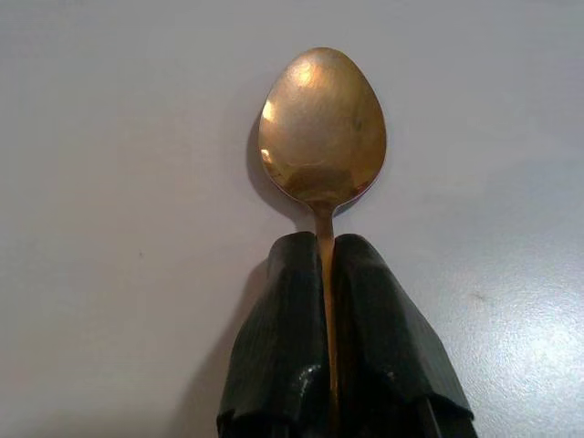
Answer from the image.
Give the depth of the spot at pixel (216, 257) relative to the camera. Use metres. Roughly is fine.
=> The spot at pixel (216, 257) sits about 0.12 m away.
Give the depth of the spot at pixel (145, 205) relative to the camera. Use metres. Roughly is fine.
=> The spot at pixel (145, 205) sits about 0.12 m away.
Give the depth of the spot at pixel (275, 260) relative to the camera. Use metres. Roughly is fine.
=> The spot at pixel (275, 260) sits about 0.09 m away.
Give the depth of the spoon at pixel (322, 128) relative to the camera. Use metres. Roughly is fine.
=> The spoon at pixel (322, 128) sits about 0.12 m away.
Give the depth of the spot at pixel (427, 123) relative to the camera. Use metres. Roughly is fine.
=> The spot at pixel (427, 123) sits about 0.13 m away.
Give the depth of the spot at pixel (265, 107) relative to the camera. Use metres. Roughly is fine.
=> The spot at pixel (265, 107) sits about 0.12 m away.
